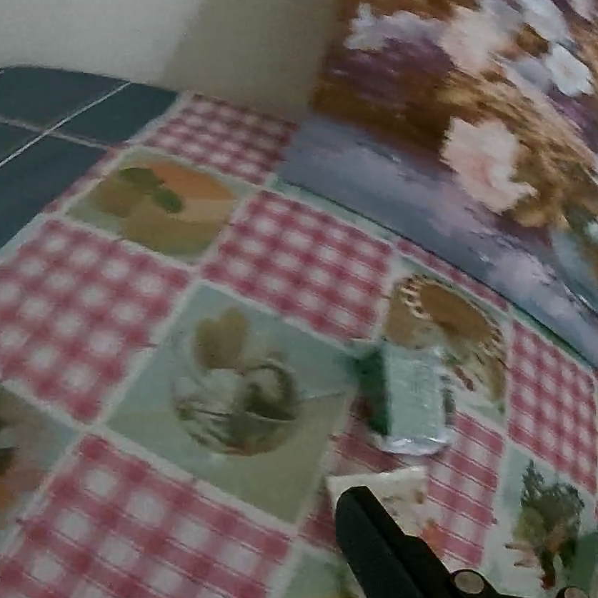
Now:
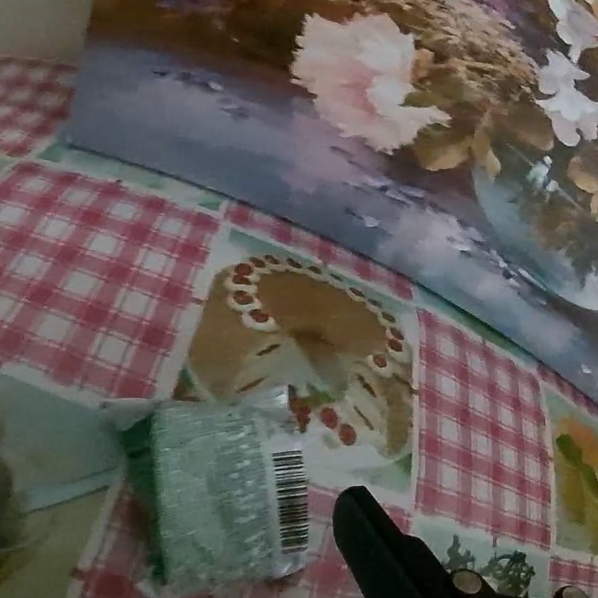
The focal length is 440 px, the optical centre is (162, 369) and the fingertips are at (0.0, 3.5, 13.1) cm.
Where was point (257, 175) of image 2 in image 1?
[416, 220]
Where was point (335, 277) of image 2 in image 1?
[461, 292]
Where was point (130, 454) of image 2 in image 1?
[362, 372]
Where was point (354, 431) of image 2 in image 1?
[473, 383]
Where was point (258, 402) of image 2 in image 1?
[428, 352]
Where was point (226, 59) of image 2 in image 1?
[400, 139]
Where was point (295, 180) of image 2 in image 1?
[439, 226]
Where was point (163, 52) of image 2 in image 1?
[361, 129]
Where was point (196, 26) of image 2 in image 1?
[384, 115]
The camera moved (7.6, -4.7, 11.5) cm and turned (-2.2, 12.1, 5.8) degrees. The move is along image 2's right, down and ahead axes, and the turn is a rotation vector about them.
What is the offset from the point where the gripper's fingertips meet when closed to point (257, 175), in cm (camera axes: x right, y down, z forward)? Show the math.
Match in image 1: (416, 220)
Lens distortion: too large to triangulate
Depth: about 22.2 cm
Right of the camera: about 5.2 cm
Down from the camera: about -10.7 cm
Offset = (right, down, depth) - fingertips = (5.2, -10.7, 22.2) - (0.0, 3.5, 13.1) = (5.2, -14.2, 9.1) cm
Between the fingers? no
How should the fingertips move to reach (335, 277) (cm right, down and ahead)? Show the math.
Match in image 1: (461, 292)
Lens distortion: too large to triangulate
Depth: about 22.0 cm
Right of the camera: about 9.3 cm
Down from the camera: about -4.9 cm
Offset = (right, down, depth) - fingertips = (9.3, -4.9, 22.0) - (0.0, 3.5, 13.1) = (9.3, -8.4, 8.9) cm
Between the fingers? no
